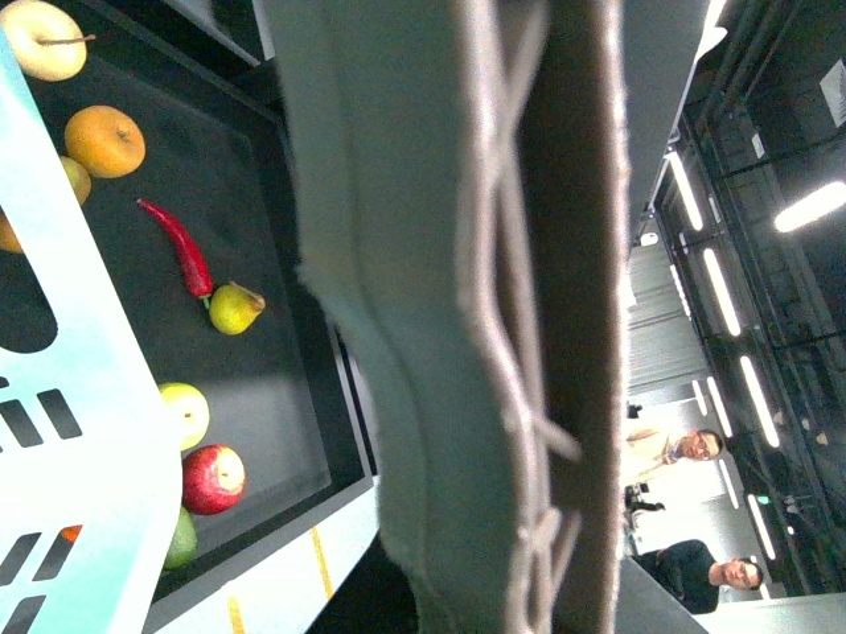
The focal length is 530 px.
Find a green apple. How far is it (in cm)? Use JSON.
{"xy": [187, 403], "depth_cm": 58.5}
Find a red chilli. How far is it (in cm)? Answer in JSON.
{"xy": [198, 278], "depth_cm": 70.8}
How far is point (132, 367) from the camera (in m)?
0.211
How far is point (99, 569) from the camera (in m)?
0.185
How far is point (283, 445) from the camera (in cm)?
81.0
